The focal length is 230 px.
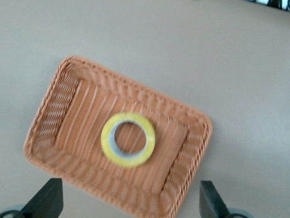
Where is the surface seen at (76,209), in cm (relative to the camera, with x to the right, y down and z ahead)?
(-15.8, 23.0, 53.8)

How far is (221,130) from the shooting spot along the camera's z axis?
523 millimetres

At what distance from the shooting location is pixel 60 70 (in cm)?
48.7

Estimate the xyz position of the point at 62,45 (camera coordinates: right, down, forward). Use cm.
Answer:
(-19.5, -14.8, 54.6)

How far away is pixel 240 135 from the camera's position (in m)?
0.520

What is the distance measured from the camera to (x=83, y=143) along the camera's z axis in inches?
21.33

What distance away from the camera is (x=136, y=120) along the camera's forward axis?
489mm

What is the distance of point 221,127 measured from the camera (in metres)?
0.523

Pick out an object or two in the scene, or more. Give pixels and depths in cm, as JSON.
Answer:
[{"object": "tape", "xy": [129, 139], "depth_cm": 53.6}, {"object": "basket", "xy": [55, 114], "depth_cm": 52.2}]

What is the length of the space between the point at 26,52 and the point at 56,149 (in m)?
0.240

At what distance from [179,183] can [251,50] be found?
0.335 metres

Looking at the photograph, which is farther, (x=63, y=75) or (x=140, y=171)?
(x=140, y=171)

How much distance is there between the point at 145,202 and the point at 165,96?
0.232m

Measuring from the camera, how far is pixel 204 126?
1.546 feet

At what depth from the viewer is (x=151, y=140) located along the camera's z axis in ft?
1.601

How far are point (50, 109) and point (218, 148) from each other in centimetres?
38.0

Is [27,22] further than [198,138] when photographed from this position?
Yes

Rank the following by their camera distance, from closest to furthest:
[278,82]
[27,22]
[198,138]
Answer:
[198,138] → [278,82] → [27,22]
